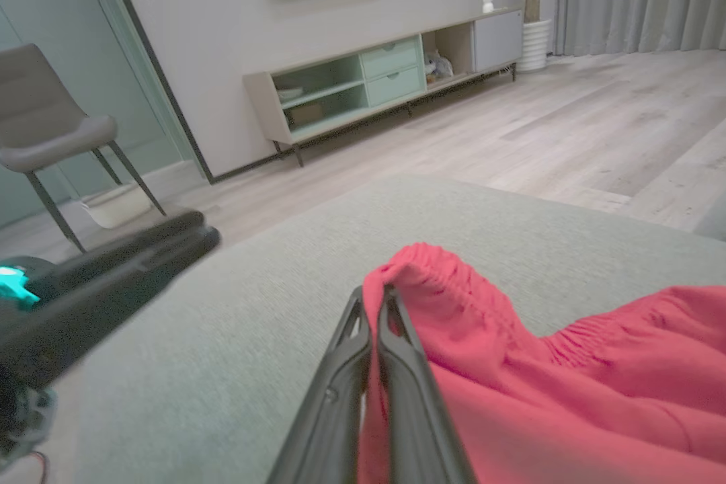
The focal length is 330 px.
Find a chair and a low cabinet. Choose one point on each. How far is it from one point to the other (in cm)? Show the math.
Chair: at (42, 127), depth: about 129.1 cm
Low cabinet: at (377, 74), depth: about 190.6 cm
Difference across the image: about 148.6 cm
Depth difference = 190.6 - 129.1 = 61.5 cm
Straight-line distance = sqrt(difference across the image^2 + depth difference^2) = sqrt(148.6^2 + 61.5^2) = 160.8 cm
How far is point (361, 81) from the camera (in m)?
1.878
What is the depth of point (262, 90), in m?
1.732
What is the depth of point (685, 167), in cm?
103.6
